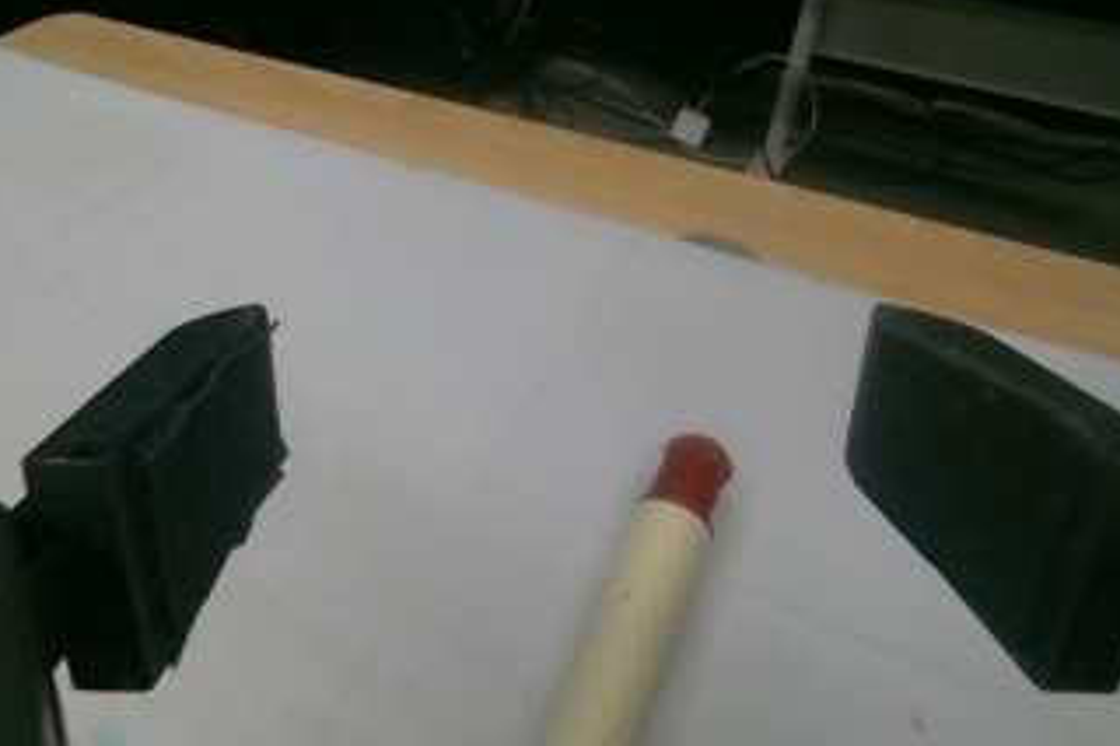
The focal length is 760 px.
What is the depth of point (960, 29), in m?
1.328
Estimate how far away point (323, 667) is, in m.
0.207
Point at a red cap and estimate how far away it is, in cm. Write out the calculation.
Location: (698, 467)
Edges: (663, 463), (718, 486)
Size in pixels = sqrt((718 - 663)^2 + (486 - 463)^2) = 60 px
True size ≈ 1.7 cm
Depth = focal length * true size / size in pixels = 760 * 1.7 / 60 = 21.5 cm
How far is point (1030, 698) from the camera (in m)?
0.199
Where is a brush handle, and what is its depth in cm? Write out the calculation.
Location: (624, 649)
Edges: (605, 582), (680, 612)
Size in pixels = sqrt((680 - 605)^2 + (612 - 582)^2) = 81 px
True size ≈ 2.1 cm
Depth = focal length * true size / size in pixels = 760 * 2.1 / 81 = 19.7 cm
